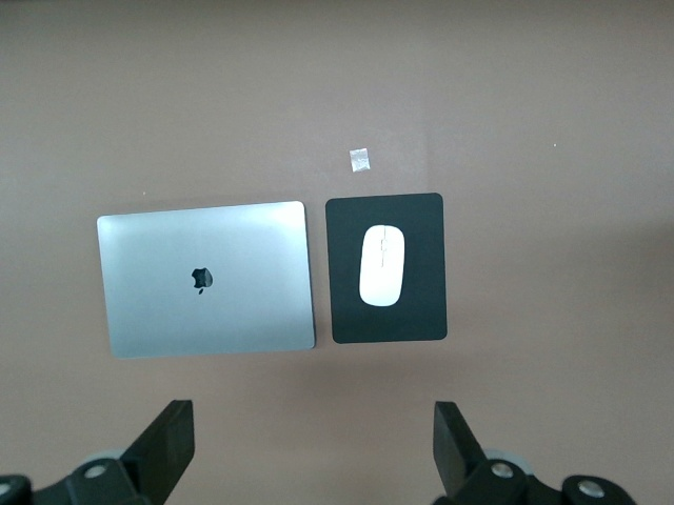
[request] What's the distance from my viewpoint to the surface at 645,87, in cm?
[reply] About 53.4 cm
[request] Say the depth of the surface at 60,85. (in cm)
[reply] About 57.7 cm
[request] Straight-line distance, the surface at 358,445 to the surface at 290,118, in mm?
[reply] About 480 mm
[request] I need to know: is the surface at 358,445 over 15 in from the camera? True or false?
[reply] True
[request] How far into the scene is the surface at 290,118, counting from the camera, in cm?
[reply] About 56.4 cm
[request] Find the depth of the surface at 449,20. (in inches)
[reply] About 21.2 in
